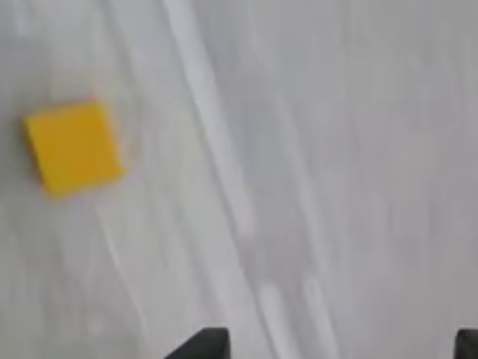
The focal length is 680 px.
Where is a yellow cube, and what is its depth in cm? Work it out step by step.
Pixel: (72, 148)
Endpoints: (62, 106), (87, 191)
Span in the image = sqrt((87 - 62)^2 + (191 - 106)^2) = 89 px
Physical span: about 3.3 cm
Depth = focal length * physical span / span in the image = 680 * 3.3 / 89 = 25.2 cm
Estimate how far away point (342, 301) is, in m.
0.354
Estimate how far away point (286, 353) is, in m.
0.349
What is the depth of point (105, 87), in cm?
29.1
